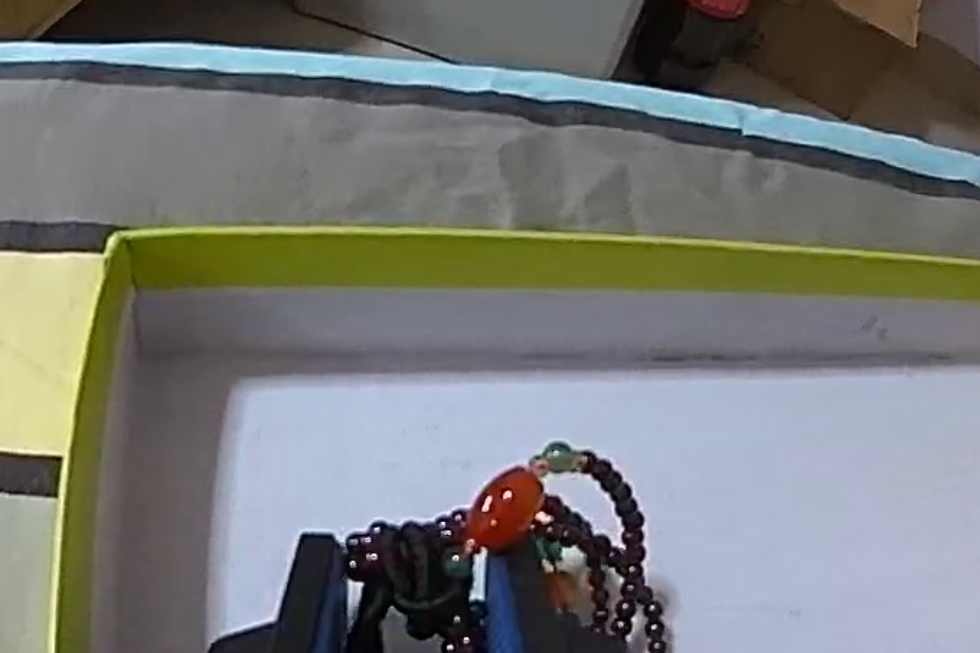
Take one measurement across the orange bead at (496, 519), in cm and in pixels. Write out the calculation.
True size ≈ 1.4 cm
Edge pixels: (470, 546), (539, 477)
Apparent size = sqrt((539 - 470)^2 + (546 - 477)^2) = 98 px
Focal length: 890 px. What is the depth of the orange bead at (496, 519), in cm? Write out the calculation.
Depth = focal length * true size / apparent size = 890 * 1.4 / 98 = 12.7 cm
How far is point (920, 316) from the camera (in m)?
0.18
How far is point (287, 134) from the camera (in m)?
0.20
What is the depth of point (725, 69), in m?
1.10
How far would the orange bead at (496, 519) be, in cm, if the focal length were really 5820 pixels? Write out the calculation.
Depth = focal length * true size / apparent size = 5820 * 1.4 / 98 = 83.1 cm
